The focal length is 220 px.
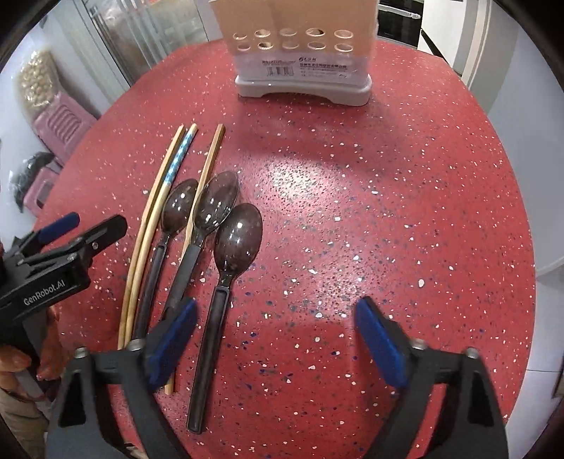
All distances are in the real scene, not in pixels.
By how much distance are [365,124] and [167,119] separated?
23.8cm

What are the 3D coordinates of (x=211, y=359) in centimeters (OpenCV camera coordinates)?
(-3.9, 7.1, 11.3)

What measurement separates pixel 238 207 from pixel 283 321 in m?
0.08

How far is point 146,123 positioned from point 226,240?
0.808 ft

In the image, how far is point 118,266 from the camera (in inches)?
6.01

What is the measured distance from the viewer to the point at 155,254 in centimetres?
14.6

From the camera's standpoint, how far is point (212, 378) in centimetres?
11.2

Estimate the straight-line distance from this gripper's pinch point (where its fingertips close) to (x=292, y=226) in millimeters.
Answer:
49

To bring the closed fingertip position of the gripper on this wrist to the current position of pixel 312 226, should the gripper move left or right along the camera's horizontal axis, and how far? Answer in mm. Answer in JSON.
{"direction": "right", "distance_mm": 23}

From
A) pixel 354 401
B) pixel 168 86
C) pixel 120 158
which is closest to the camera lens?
pixel 354 401

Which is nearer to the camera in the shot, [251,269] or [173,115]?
[251,269]

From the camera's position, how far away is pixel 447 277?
0.370 feet

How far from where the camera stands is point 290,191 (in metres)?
0.15

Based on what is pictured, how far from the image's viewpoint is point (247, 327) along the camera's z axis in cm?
12.2

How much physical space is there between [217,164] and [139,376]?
16.7cm

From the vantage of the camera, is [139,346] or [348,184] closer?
[139,346]

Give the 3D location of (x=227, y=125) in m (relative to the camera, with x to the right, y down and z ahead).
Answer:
(-0.050, -0.118, 0.195)

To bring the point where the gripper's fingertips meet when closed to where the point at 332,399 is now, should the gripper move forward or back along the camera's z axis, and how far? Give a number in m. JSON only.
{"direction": "back", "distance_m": 0.030}

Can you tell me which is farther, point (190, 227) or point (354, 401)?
point (190, 227)

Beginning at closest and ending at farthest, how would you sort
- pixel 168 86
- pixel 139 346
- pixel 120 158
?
pixel 139 346, pixel 120 158, pixel 168 86

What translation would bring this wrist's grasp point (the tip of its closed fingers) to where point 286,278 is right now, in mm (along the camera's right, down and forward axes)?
(5, -14, 2)

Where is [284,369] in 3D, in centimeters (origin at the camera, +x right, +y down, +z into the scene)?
(0.5, 7.4, 11.0)

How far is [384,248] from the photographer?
128 mm

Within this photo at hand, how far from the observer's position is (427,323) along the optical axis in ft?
0.34

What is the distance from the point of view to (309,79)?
0.17 m

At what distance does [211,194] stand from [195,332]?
0.10 meters
